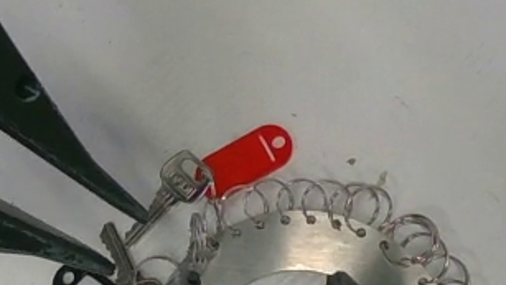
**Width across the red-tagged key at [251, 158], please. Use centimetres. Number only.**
2.1

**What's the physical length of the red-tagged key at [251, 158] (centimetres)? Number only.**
3.9

